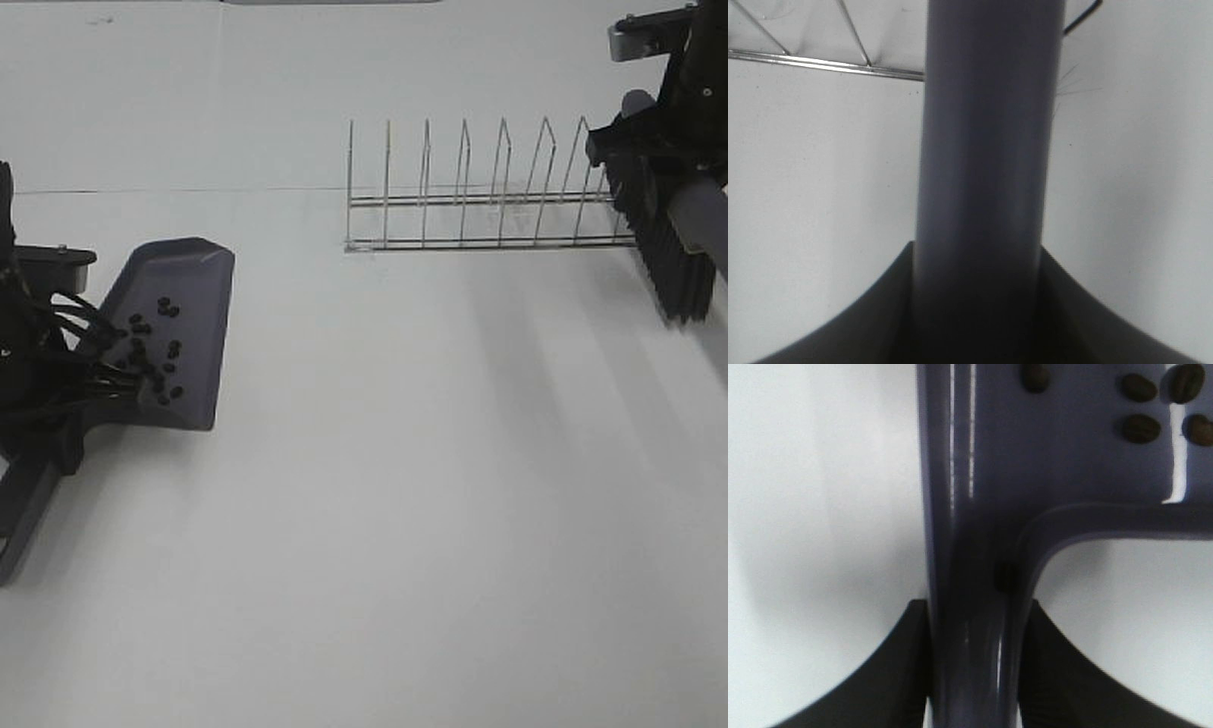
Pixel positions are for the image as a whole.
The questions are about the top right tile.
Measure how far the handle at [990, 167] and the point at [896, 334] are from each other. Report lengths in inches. Approximately 1.5 inches.
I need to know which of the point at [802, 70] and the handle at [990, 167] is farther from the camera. The point at [802, 70].
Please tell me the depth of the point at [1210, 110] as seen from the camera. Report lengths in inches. Approximately 9.7 inches.
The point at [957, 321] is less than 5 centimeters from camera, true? No.
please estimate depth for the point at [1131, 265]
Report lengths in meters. Approximately 0.248 meters.
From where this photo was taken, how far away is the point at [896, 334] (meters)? Approximately 0.072 meters.
